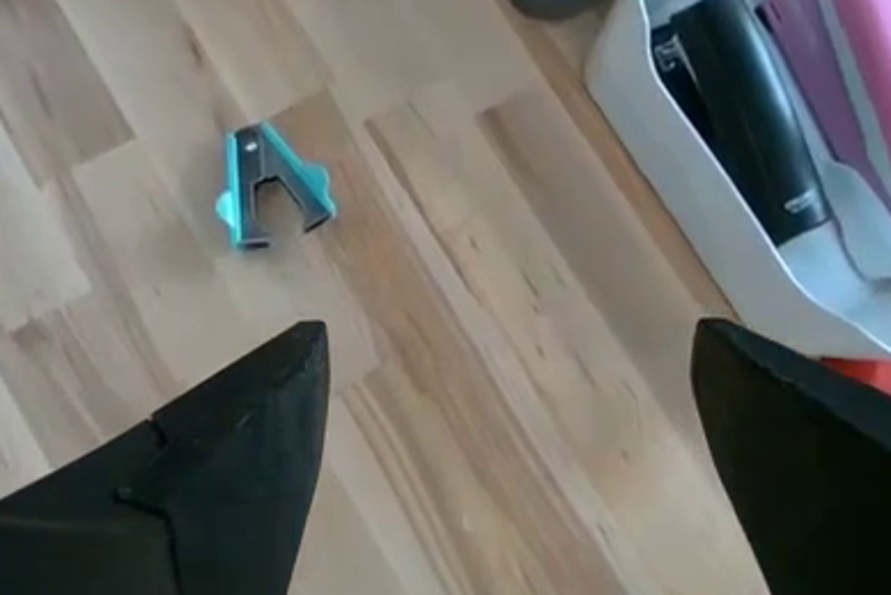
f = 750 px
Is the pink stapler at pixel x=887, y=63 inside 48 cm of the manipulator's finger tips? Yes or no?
yes

